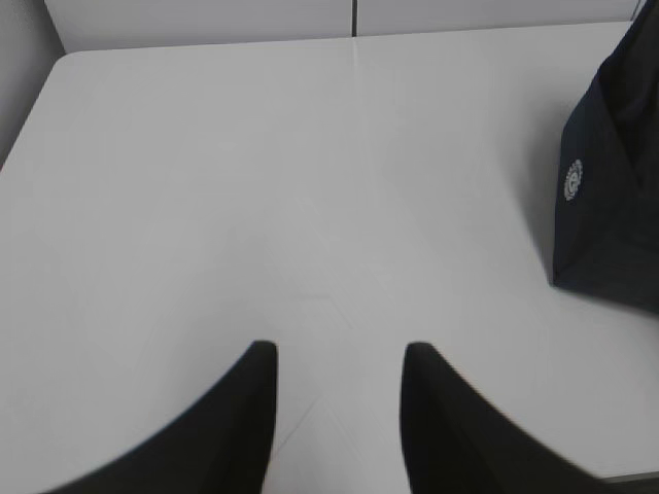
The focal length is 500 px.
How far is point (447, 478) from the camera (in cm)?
8.2
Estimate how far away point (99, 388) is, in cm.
36.0
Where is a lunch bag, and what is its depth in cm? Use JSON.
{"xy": [608, 206], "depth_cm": 35.6}
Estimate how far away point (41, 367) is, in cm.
37.0
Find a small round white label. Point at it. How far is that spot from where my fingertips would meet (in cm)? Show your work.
Where the fingertips would meet: pixel (340, 379), depth ≈ 12.0 cm
Small round white label: pixel (574, 180), depth ≈ 41.8 cm
Ahead = object depth - fingertip depth = 41.8 - 12.0 = 29.8 cm
Right of the fingertips ≈ 19.8 cm
Down from the fingertips ≈ -7.6 cm
Distance = √(ahead² + right² + down²) = √(29.8² + 19.8² + (-7.6)²) = 36.6 cm
